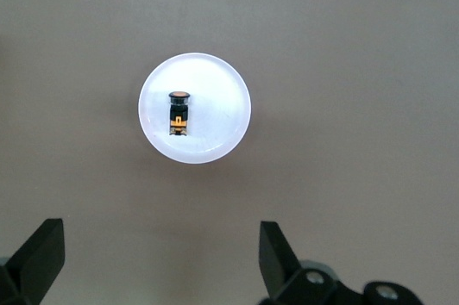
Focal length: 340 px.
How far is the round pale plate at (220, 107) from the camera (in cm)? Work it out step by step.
Real size ≈ 18.5 cm
Edges: (144, 133), (244, 83)
Apparent size = sqrt((244 - 144)^2 + (133 - 83)^2) = 112 px
Depth = focal length * real size / apparent size = 340 * 18.5 / 112 = 56.2 cm
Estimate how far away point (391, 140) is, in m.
0.567
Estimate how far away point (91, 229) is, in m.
0.614
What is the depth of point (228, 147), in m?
0.566
